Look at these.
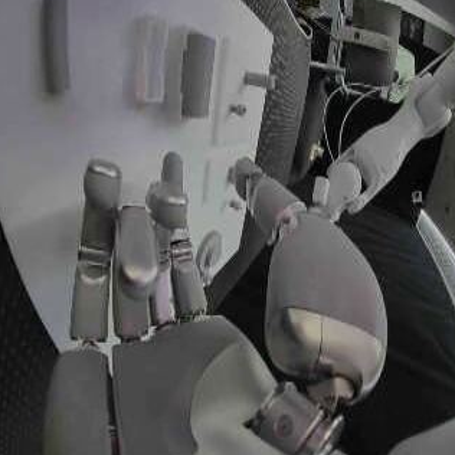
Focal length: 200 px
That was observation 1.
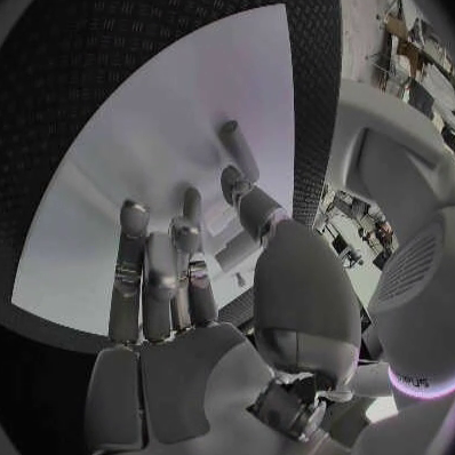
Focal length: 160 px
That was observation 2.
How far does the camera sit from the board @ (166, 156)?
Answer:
About 101 mm
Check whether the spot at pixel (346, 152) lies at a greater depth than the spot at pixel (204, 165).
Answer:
Yes
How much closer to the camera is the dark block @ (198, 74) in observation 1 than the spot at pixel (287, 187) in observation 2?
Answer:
58 mm
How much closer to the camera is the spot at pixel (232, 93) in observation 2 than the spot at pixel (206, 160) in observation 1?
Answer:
141 mm
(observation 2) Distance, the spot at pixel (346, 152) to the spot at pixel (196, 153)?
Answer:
About 323 mm
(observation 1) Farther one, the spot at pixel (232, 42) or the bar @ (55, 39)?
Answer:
The spot at pixel (232, 42)
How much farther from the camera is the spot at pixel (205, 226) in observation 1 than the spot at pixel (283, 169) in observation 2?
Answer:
119 mm
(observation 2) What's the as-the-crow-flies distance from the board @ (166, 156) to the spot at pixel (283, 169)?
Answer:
About 129 mm
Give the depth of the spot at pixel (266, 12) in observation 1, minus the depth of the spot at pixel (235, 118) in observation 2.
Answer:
131 mm
